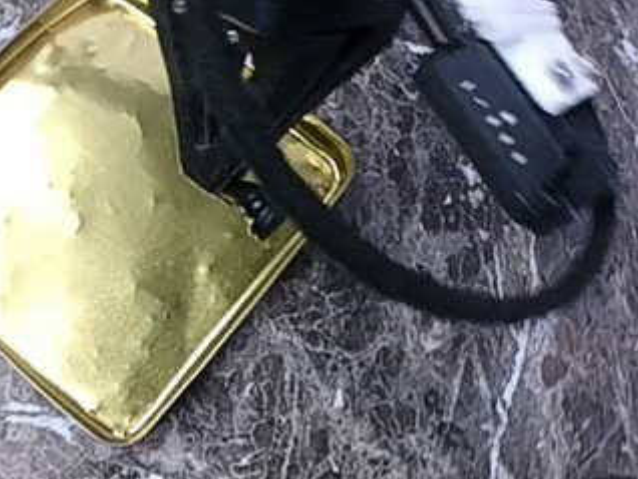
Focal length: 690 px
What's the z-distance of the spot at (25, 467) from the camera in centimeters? 26.4 cm
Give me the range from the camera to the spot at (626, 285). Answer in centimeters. 35.3 cm
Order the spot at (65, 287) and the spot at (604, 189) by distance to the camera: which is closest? the spot at (604, 189)
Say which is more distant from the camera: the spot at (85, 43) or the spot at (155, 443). the spot at (85, 43)
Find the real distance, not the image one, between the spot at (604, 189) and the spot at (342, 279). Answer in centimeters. 17.8 cm
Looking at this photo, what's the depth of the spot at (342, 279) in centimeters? 31.9 cm
